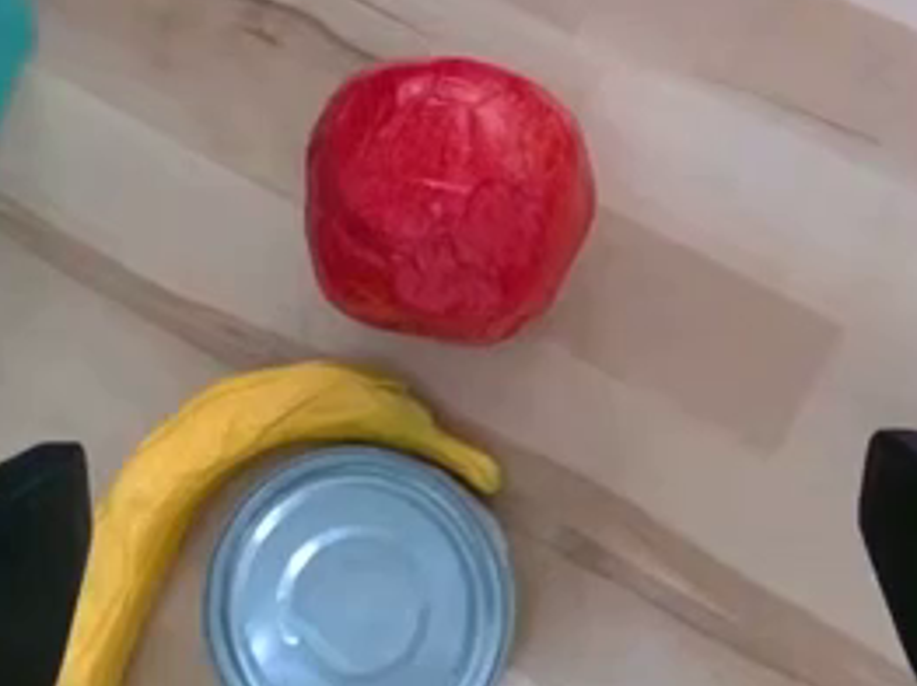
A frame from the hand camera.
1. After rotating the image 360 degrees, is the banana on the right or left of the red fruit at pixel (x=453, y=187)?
left
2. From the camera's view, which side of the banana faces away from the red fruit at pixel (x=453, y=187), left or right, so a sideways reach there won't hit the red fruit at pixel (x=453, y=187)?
left
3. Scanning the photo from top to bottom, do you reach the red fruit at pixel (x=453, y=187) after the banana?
no
